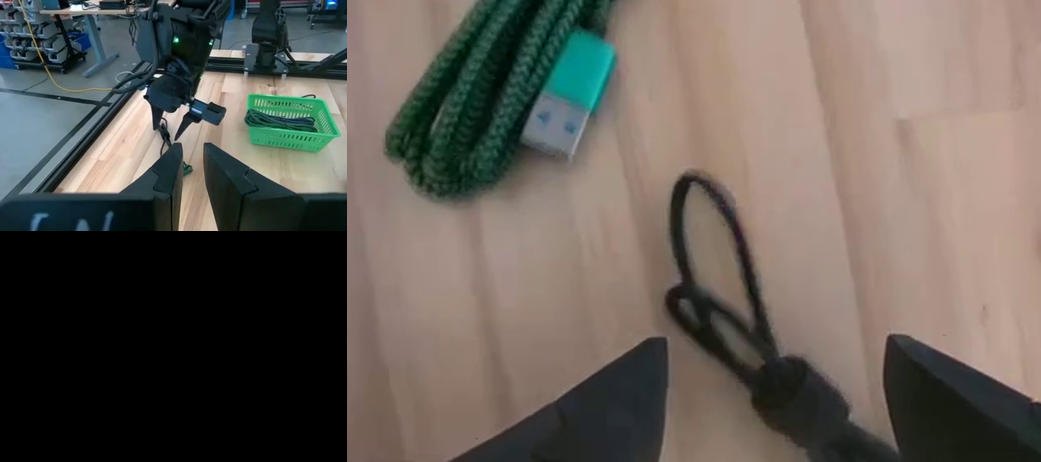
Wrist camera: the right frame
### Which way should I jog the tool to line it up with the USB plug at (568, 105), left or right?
Left

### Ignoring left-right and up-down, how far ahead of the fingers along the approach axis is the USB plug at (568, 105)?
0.030m

